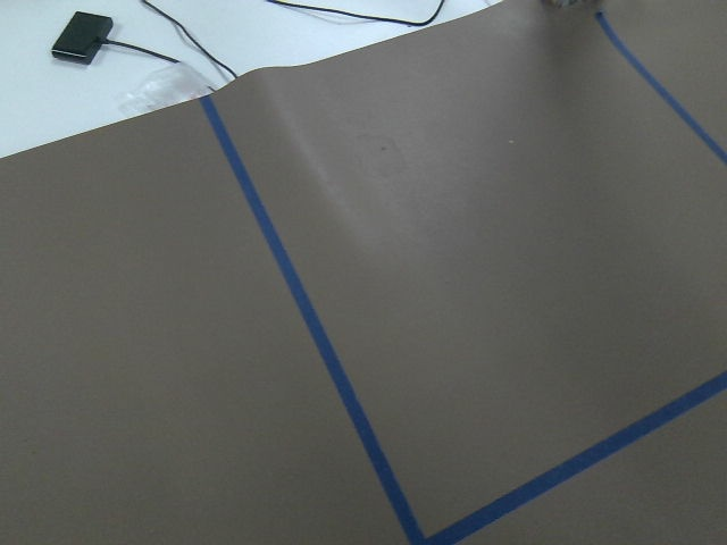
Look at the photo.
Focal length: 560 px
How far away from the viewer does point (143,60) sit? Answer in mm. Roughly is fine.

Maybe 651 mm.

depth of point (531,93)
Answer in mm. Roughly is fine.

I'd say 531 mm.

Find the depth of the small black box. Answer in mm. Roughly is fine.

Around 651 mm.

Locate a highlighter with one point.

I don't see a highlighter.

